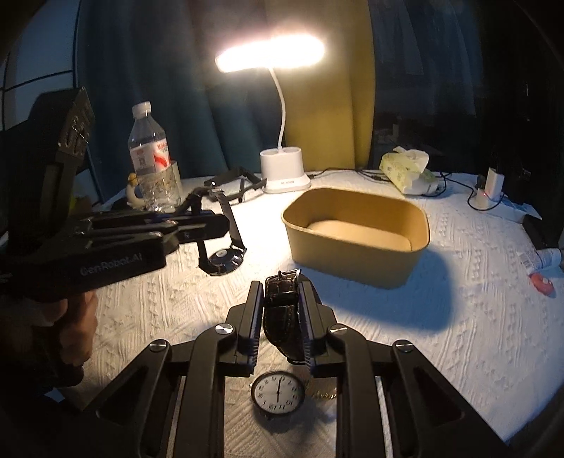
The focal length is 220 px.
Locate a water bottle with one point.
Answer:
(151,155)

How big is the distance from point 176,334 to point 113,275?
138mm

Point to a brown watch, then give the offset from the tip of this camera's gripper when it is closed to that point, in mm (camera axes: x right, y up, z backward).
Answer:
(283, 310), offset (1, -6, 17)

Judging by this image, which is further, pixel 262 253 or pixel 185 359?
pixel 262 253

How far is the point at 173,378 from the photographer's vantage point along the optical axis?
60mm

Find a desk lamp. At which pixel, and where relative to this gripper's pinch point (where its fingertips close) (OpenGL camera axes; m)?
[283,167], offset (0.007, 0.177, -0.318)

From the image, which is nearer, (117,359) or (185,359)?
(185,359)

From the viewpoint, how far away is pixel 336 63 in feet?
1.101

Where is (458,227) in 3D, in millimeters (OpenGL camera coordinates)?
(292, 9, -266)

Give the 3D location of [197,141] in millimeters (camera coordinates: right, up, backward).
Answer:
(-217, 241, -501)

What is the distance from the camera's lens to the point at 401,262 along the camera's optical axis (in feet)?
0.578

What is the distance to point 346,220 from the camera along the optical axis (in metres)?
0.304

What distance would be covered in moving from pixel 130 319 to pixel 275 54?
39.8cm

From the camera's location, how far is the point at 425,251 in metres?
0.240

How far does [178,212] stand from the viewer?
0.486 feet

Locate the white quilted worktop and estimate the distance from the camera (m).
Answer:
(440, 317), 0.159 m

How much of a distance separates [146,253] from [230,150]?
490mm

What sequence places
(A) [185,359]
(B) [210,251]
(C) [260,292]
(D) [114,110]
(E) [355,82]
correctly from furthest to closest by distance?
(D) [114,110]
(E) [355,82]
(B) [210,251]
(C) [260,292]
(A) [185,359]

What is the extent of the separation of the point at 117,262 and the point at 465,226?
1.412 feet

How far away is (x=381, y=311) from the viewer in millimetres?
182

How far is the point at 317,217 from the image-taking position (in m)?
0.314
